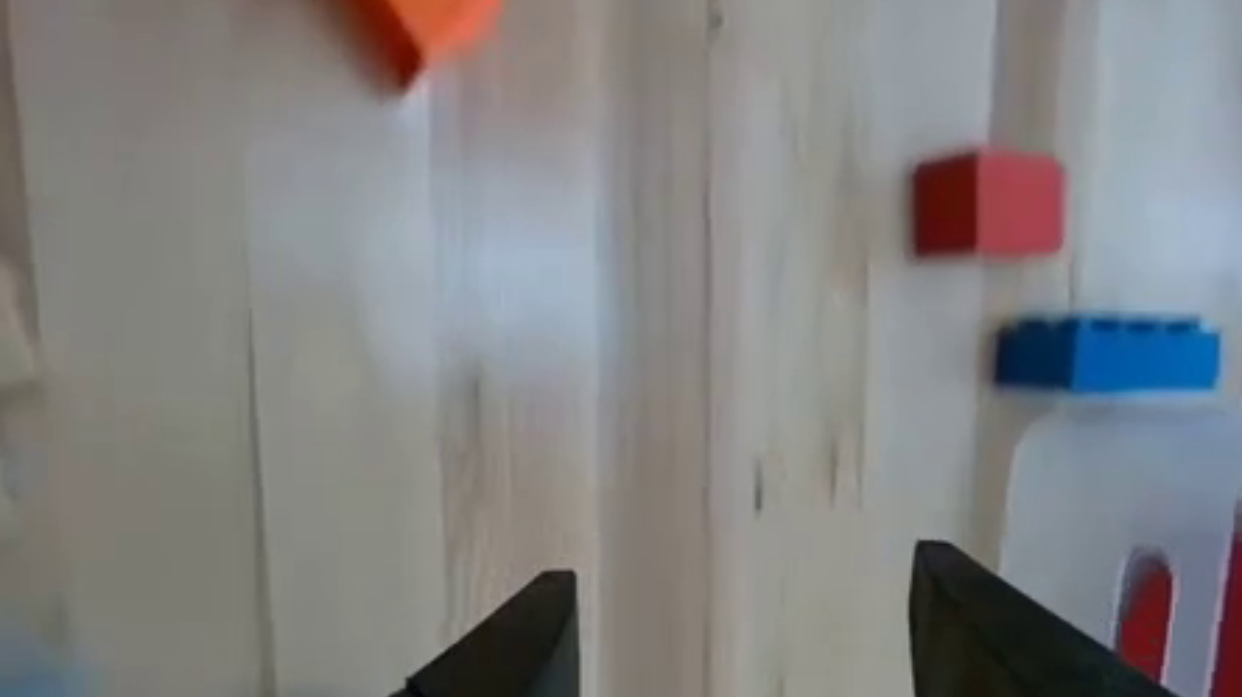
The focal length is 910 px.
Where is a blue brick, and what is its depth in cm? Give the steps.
Position in the image: (1089, 354)
Endpoints: (997, 354), (1221, 354)
Size in pixels = 1221 − 997 = 224 px
True size ≈ 7.1 cm
Depth = focal length × true size / size in pixels = 910 × 7.1 / 224 = 28.8 cm
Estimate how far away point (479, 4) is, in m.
0.19
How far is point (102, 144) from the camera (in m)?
0.20
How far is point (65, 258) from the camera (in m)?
0.20
